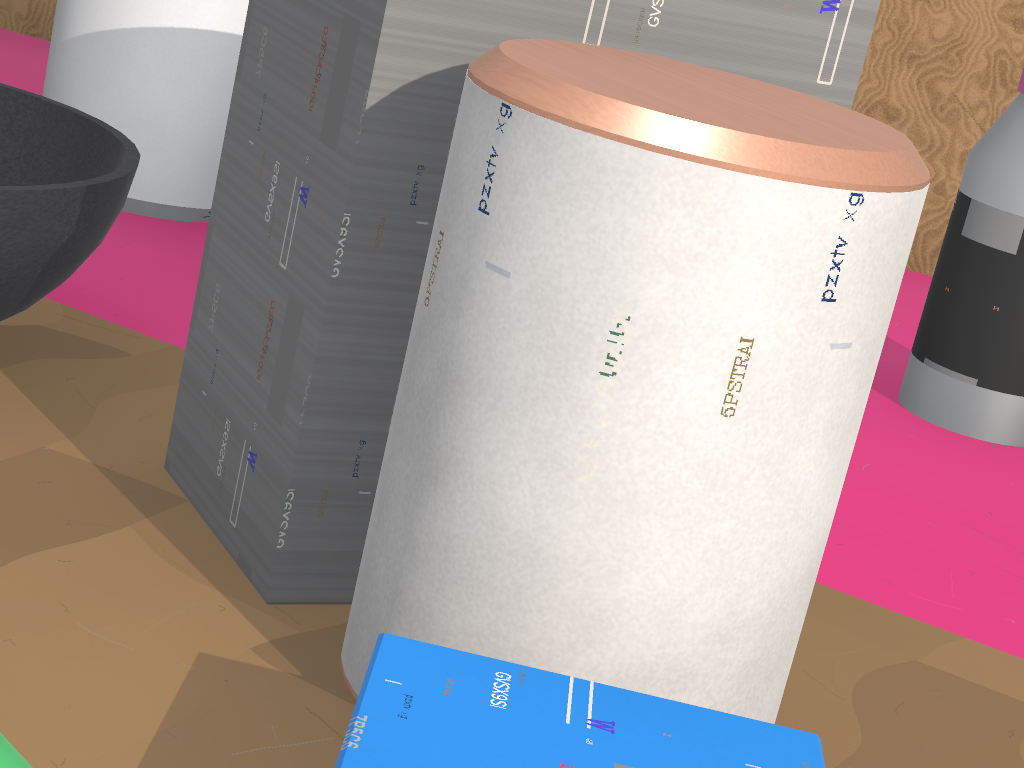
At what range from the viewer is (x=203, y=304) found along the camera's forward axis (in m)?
0.401

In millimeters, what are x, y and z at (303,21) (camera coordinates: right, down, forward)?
(-37, -65, 364)

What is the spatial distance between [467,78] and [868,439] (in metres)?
0.273

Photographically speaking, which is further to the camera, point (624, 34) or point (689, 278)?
point (624, 34)

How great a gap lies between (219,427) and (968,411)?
266mm

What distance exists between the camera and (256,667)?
34.1cm

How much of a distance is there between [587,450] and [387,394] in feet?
0.241

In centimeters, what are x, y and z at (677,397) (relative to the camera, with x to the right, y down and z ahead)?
(2.4, 0.2, 29.2)

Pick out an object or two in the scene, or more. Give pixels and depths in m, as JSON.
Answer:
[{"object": "can", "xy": [635, 373], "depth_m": 0.291}]

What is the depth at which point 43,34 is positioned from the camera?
85.5cm

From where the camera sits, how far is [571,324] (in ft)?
0.958

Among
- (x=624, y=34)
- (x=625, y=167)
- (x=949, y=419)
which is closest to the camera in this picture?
(x=625, y=167)

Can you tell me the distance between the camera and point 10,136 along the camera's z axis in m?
0.508

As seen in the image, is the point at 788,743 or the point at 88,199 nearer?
the point at 788,743

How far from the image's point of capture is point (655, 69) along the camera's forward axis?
0.329m

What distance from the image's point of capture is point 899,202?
0.298 meters

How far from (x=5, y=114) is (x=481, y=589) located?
0.256m

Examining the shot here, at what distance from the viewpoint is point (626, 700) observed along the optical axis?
0.956 ft
